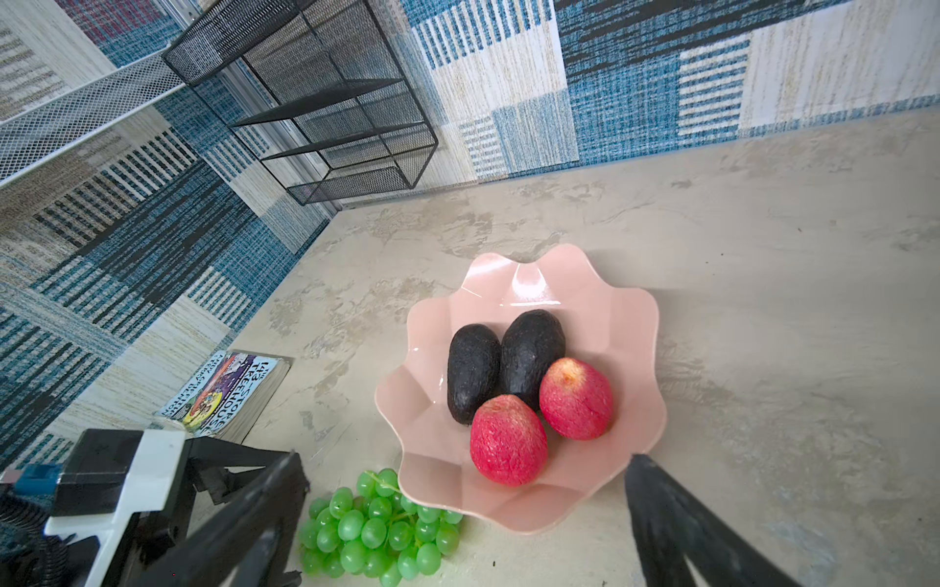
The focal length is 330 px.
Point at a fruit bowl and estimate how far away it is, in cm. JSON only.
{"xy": [608, 316], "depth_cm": 29.8}
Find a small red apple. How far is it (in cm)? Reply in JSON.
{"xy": [575, 398], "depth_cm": 23.8}
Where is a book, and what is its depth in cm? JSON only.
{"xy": [217, 406], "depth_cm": 47.8}
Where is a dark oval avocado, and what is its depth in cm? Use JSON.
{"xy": [475, 343], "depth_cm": 31.5}
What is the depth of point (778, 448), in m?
0.228
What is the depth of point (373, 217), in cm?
73.5
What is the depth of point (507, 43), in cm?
48.0
